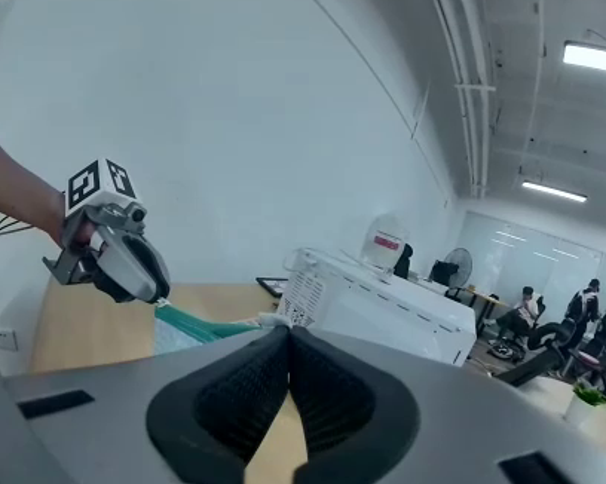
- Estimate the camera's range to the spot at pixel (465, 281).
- around 402.0 cm
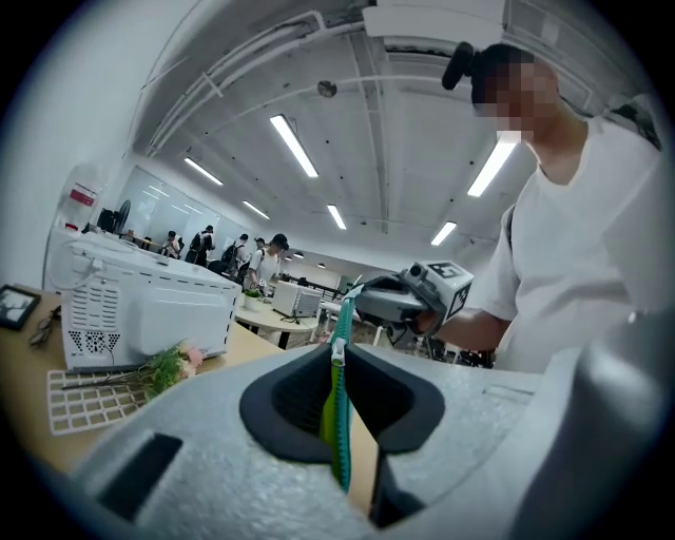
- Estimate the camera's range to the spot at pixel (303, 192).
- around 467.6 cm
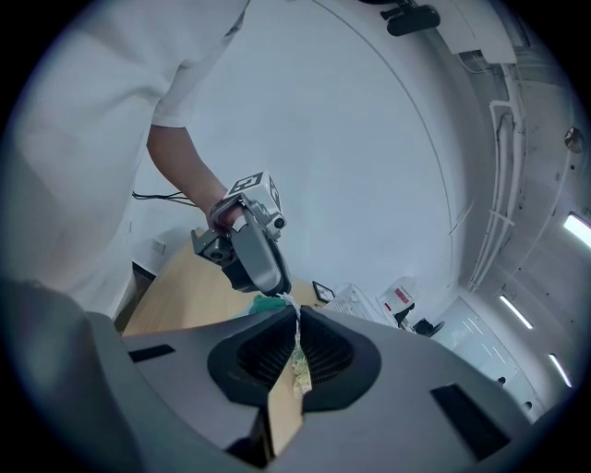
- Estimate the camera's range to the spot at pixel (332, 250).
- around 95.9 cm
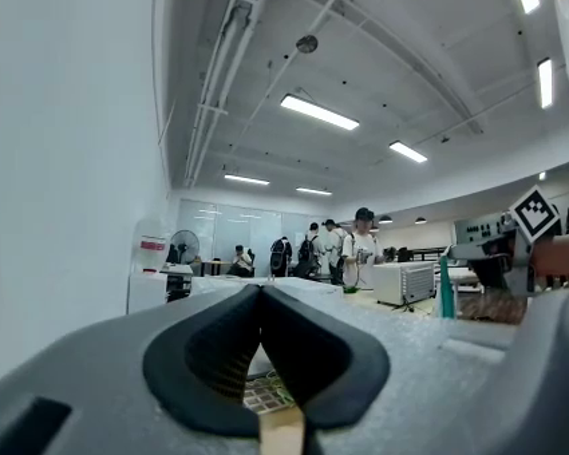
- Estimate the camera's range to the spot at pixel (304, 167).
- around 590.6 cm
